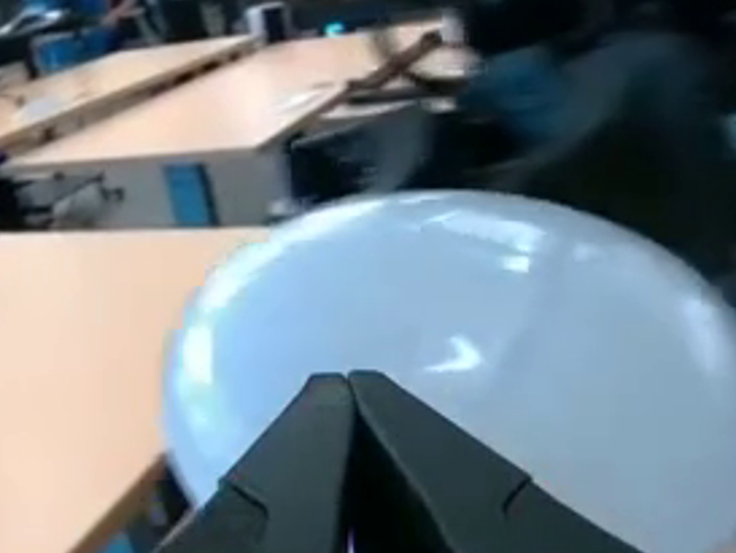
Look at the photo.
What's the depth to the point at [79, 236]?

55 inches

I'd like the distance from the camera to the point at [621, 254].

6 inches

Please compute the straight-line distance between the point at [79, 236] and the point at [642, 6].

50 inches

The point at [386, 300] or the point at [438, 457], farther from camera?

the point at [386, 300]

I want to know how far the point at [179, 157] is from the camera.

77 inches

